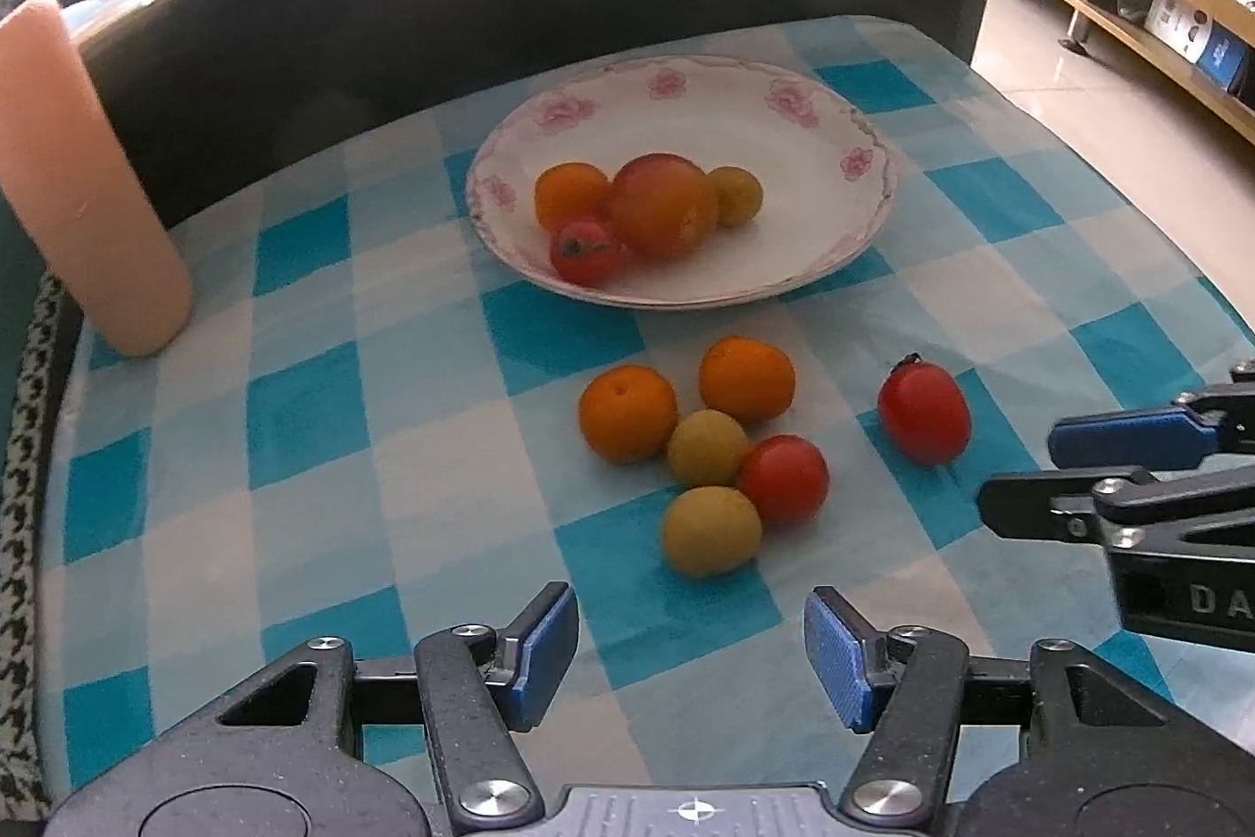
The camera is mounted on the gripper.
Question: So in this shot, is the tomato at (922, 409) right or left of the tan fruit at (709, 526)?
Answer: right

Question: Is the tan fruit at (709, 526) less broad than 5.8 centimeters? (yes/no)
Answer: yes

Question: quick one: in the image, would the plate at (818, 159) go down or up to get to the tan fruit at (709, 526)?
Answer: down

Question: Looking at the plate at (818, 159), would the tan fruit at (709, 526) have to come closer to the camera or go farther from it to end up there?
Answer: farther

Question: Considering the location of the plate at (818, 159), what displacement along the camera's left/right, up/down and forward/back would the tomato at (922, 409) need to reach it? Answer in centimetres. Count left and down and forward as positive.
Answer: [1.6, -12.4, 8.2]

